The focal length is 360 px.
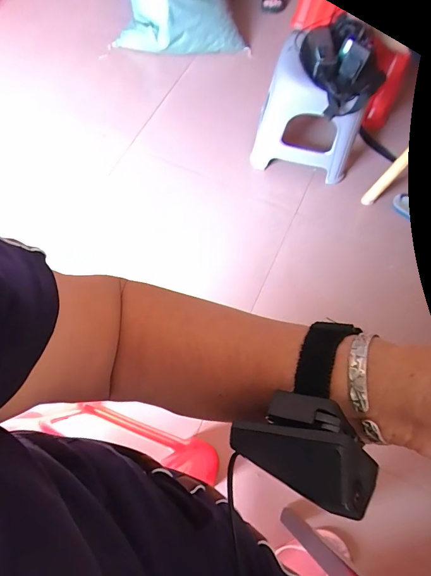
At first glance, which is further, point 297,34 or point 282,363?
point 297,34

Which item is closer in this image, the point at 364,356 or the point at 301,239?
the point at 364,356

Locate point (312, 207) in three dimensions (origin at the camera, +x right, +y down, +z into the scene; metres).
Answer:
(0.313, -0.260, 1.150)

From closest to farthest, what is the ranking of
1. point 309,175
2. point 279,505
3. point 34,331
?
point 34,331 → point 279,505 → point 309,175

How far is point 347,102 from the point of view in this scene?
886mm

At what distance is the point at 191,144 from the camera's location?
132.8 cm

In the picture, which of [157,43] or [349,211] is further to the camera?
[157,43]

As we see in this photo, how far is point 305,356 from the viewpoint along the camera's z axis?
191 mm

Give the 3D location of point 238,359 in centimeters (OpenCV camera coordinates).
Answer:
(1.3, 4.1, 20.7)

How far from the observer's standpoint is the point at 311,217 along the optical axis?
1145mm

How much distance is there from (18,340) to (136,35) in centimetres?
156.4

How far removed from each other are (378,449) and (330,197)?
751 millimetres

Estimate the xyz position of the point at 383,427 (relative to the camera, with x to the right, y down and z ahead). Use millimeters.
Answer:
(82, 68, 175)

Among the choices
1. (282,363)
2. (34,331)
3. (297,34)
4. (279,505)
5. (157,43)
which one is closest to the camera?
(34,331)

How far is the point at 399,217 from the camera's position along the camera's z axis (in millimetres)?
1158

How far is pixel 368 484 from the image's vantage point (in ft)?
0.51

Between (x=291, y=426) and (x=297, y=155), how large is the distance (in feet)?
3.50

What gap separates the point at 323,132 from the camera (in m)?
1.22

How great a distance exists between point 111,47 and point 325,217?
1.00 meters

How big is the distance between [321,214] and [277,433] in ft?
3.53

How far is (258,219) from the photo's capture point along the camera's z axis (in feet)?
3.97

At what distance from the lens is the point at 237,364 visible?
0.21m

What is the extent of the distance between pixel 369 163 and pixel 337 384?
3.795 ft
